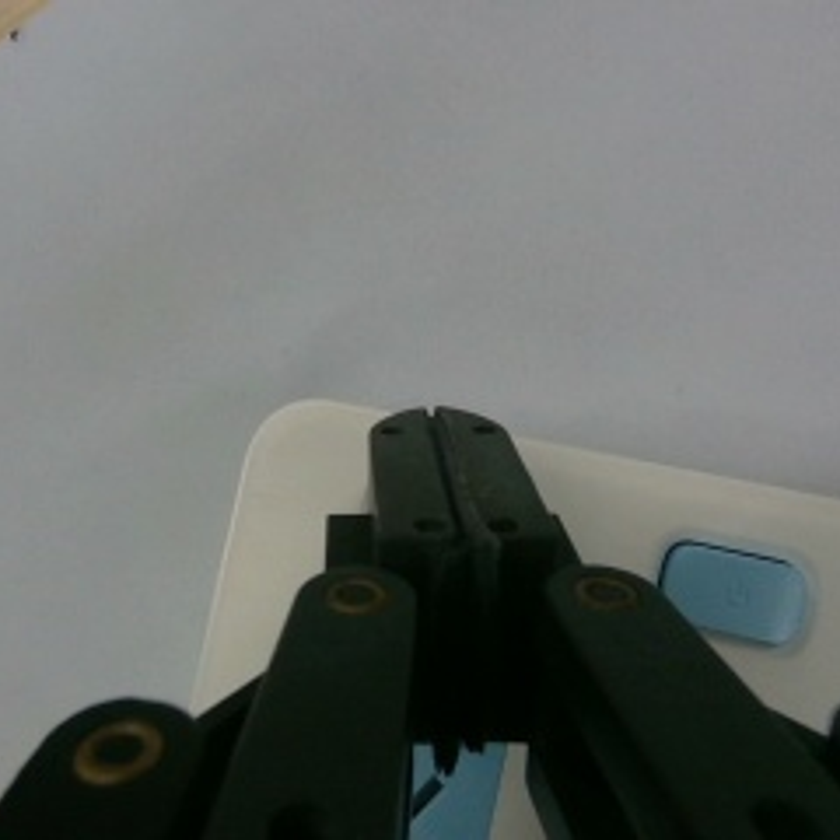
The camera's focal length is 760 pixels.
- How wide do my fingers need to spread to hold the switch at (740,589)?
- That'd be about 0.010 m.
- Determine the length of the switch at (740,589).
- It's about 0.019 m long.
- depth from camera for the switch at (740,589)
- Its depth is about 0.102 m.
